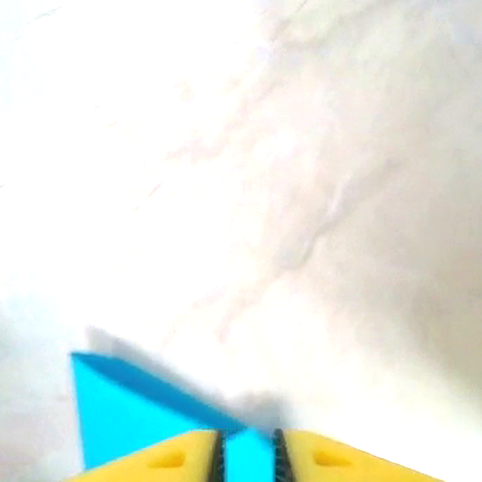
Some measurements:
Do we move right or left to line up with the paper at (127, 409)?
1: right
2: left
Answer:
2
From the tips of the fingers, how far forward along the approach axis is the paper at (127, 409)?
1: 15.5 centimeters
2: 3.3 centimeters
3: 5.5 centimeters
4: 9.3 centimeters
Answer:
3
